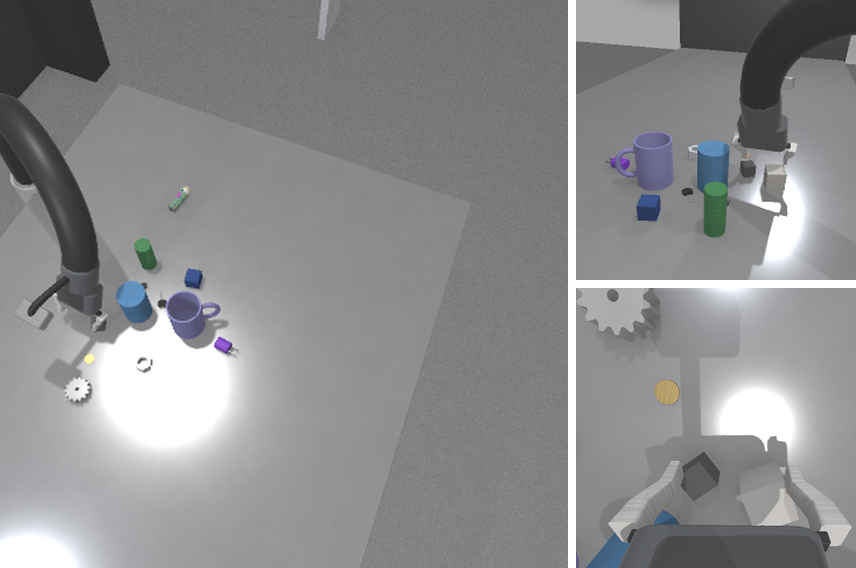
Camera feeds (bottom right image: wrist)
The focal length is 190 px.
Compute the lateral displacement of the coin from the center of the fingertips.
5.8 cm left.

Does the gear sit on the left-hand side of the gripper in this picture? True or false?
True.

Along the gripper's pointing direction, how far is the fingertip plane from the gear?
About 5.4 cm.

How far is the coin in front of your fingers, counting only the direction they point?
About 5.0 cm.

